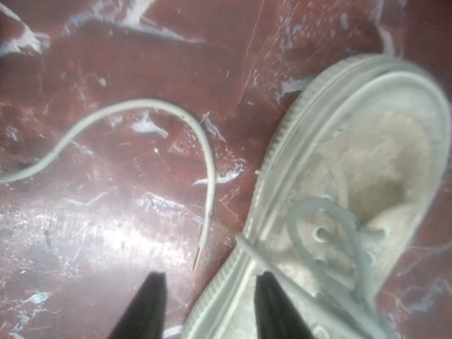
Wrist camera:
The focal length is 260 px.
<question>Split the photo with one vertical cut so the marble at (204, 13) and the shoe at (352, 170) land in different parts: is the marble at (204, 13) in the left or right part? Answer in JSON.</question>
<answer>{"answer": "left"}</answer>
<question>Moving the shoe at (352, 170) only sideways to close the gap with the marble at (204, 13), does it go left or right? Answer in JSON.</question>
<answer>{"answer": "left"}</answer>
<question>If objects in the photo were listed from top to bottom, which of the shoe at (352, 170) or the marble at (204, 13) would come later? Answer in JSON.</question>
<answer>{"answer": "the shoe"}</answer>
